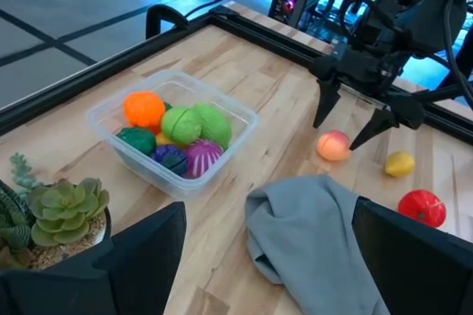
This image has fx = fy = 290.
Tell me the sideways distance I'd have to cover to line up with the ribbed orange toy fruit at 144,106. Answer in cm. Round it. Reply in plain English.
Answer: From here, 13 centimeters left.
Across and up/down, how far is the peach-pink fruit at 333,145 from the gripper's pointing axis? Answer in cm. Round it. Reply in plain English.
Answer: Go 14 centimeters right and 8 centimeters down.
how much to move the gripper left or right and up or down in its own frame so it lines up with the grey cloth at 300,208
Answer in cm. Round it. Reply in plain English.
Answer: It's 6 centimeters right and 11 centimeters down.
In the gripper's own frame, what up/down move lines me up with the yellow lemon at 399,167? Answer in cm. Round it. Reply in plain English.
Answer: You'd move 11 centimeters down.
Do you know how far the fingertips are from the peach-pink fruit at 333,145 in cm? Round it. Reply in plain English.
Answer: Roughly 38 centimeters.
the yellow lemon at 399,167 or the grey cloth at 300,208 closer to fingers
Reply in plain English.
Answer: The grey cloth.
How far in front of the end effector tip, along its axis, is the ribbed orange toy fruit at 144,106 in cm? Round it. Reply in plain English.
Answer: I'd say 27 centimeters.
